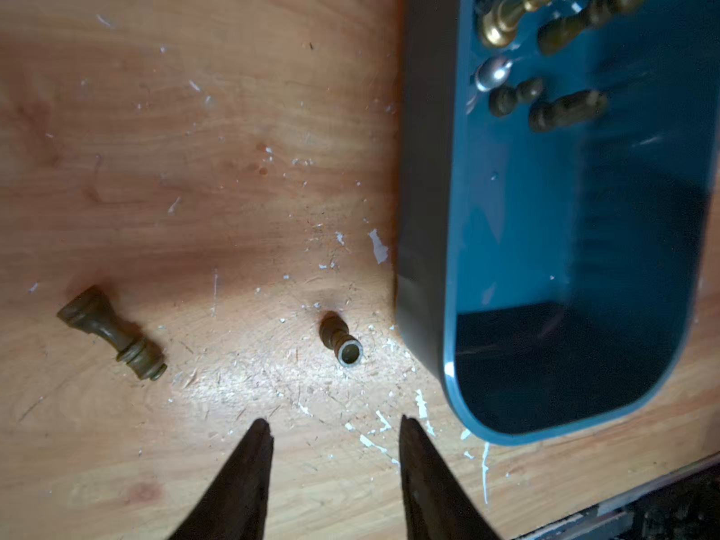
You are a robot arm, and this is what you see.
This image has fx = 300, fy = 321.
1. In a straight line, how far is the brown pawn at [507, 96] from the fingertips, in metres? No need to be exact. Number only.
0.19
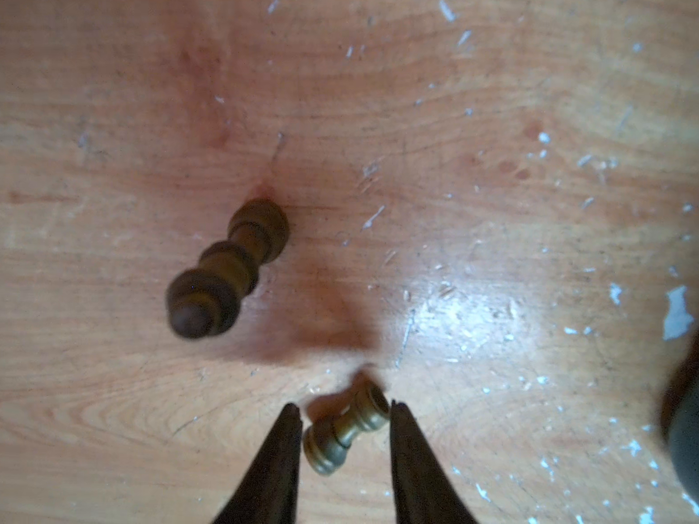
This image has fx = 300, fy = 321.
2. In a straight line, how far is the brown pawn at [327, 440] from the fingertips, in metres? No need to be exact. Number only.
0.02
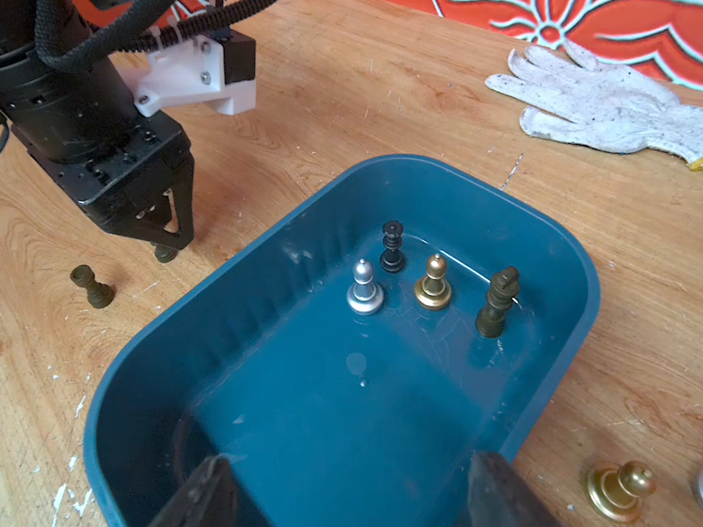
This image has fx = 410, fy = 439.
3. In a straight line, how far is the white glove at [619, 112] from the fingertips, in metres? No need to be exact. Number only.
0.41
